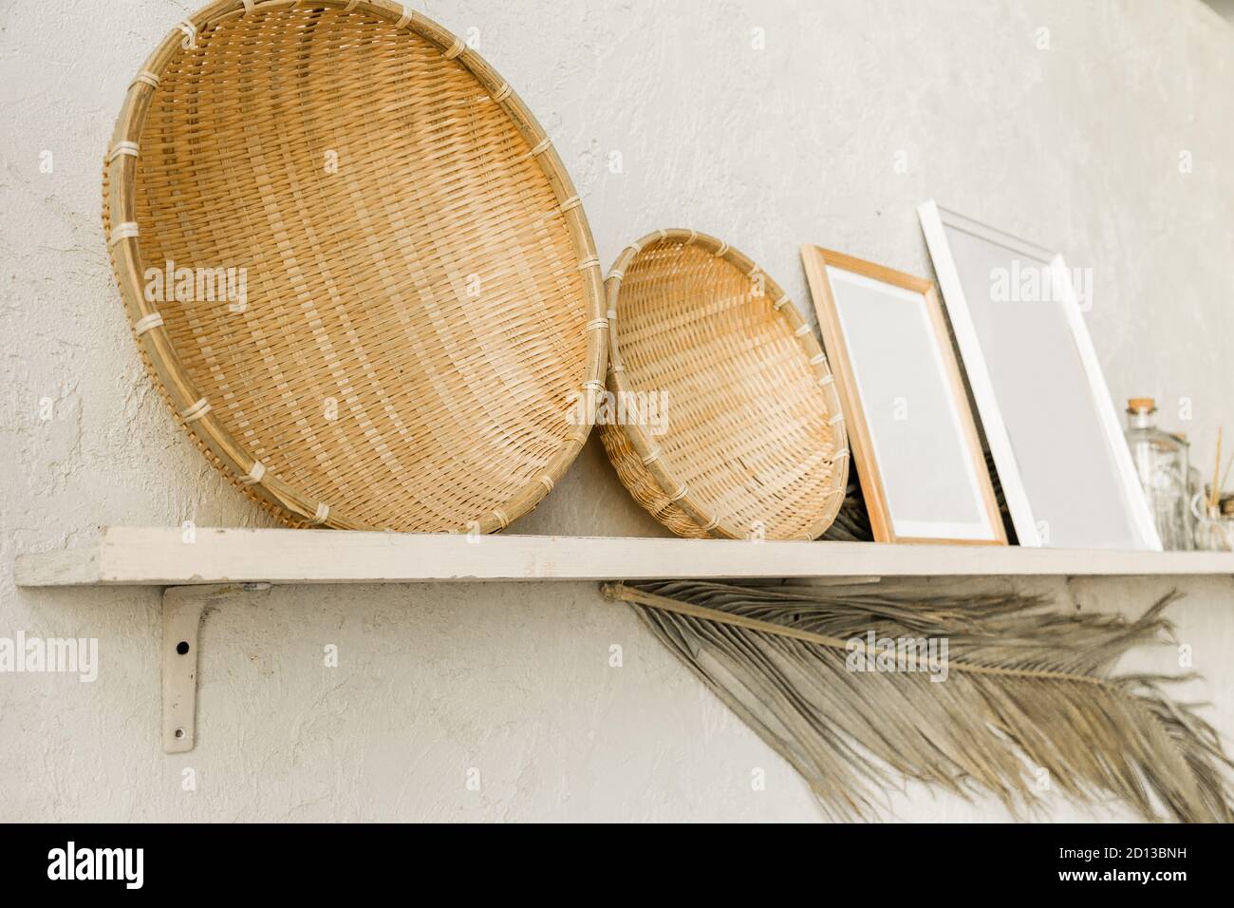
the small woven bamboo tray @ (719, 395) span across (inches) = 12.6
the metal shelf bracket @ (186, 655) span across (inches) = 1.1
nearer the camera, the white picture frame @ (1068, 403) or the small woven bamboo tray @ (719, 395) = small woven bamboo tray
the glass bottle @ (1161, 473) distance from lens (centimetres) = 193.1
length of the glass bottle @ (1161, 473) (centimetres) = 19.9
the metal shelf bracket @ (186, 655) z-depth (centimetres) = 122.8
